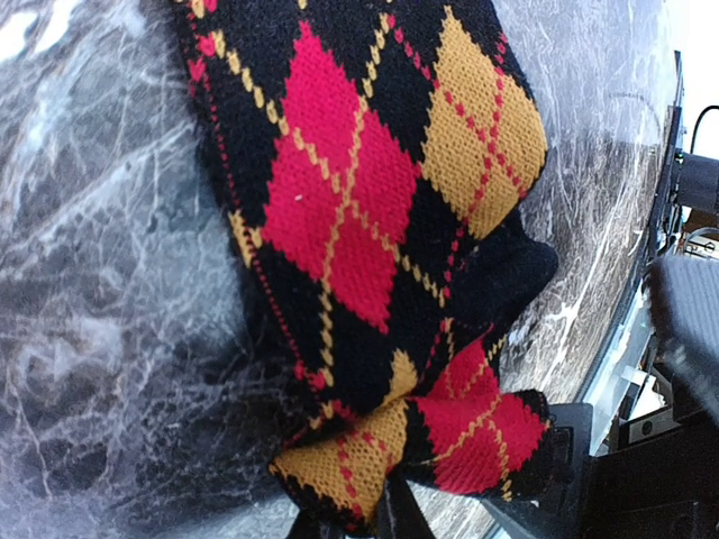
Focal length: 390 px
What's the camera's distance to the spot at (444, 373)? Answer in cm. Close to 9.2 cm.
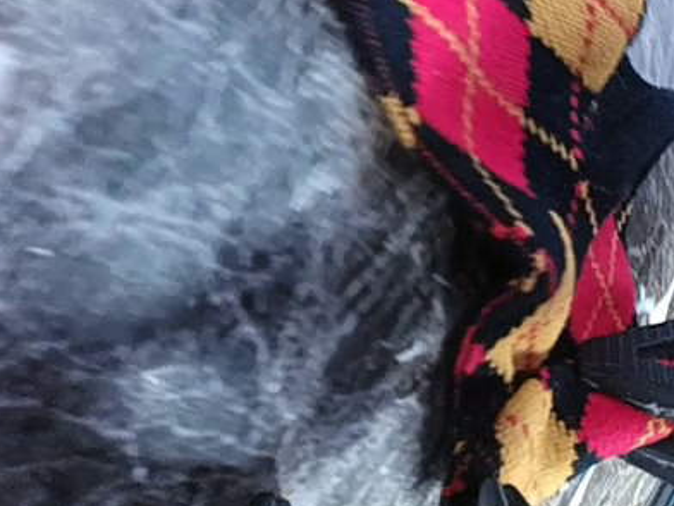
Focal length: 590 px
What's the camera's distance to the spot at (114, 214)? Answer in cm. Close to 7.3 cm.
